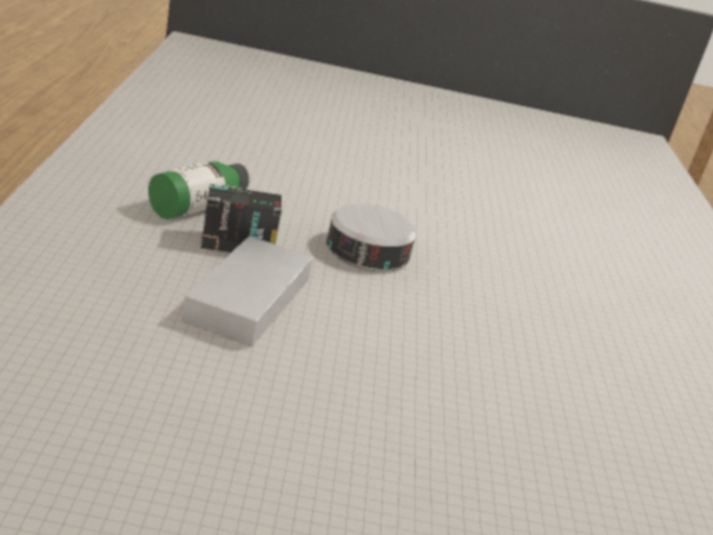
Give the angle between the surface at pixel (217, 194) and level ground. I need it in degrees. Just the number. 2
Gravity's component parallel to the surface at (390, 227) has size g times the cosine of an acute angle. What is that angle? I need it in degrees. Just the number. 90
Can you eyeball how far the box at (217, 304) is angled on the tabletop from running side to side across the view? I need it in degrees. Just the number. 73
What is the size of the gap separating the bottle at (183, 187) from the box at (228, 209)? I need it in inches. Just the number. 0.8
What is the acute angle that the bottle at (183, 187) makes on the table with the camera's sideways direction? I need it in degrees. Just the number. 51
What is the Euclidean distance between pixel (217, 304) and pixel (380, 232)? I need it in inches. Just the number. 8.5
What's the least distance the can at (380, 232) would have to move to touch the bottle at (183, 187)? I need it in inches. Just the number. 4.0
